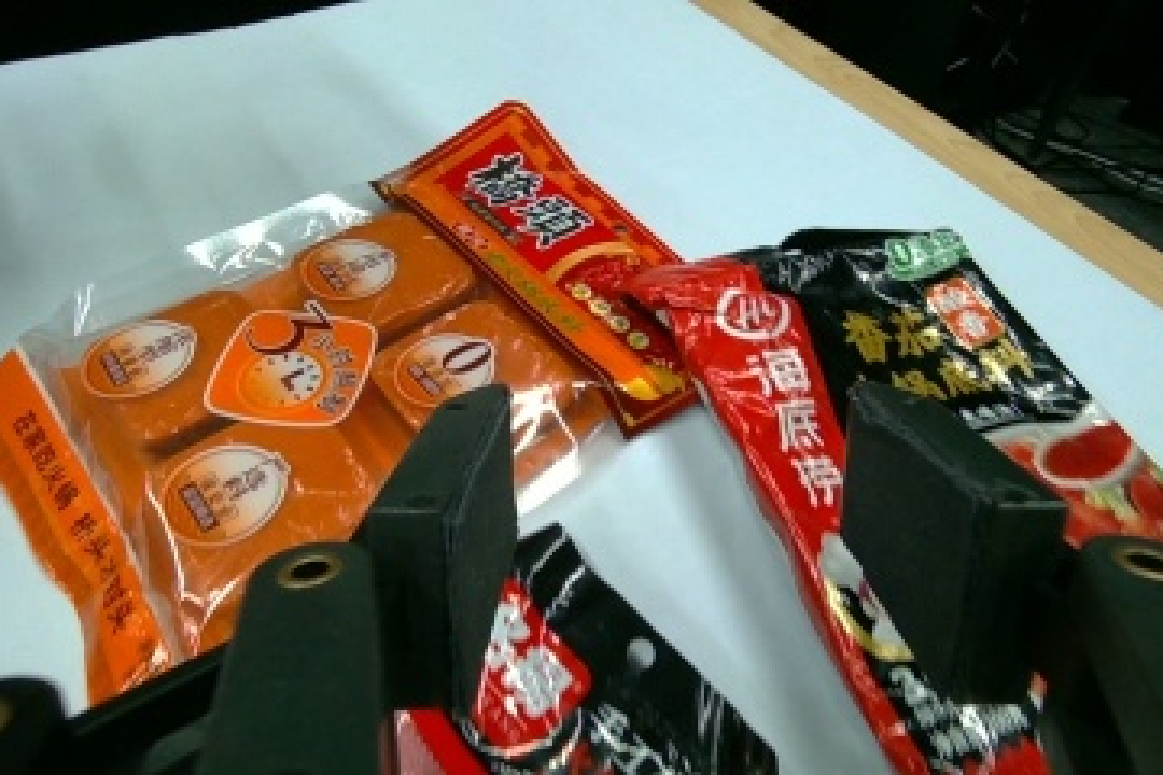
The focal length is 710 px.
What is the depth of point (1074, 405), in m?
0.254
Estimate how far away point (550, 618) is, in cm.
20.7
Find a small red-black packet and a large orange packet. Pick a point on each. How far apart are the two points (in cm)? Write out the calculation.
Small red-black packet: pixel (583, 679), depth ≈ 19.9 cm
Large orange packet: pixel (263, 402), depth ≈ 23.5 cm
Gap across the image ≈ 13.4 cm
Depth gap = 23.5 − 19.9 = 3.6 cm
Total distance = √(gap across the image² + depth gap²) = √(13.4² + 3.6²) = 13.9 cm
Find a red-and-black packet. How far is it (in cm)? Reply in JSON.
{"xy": [909, 360], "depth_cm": 27.1}
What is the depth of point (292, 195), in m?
0.338
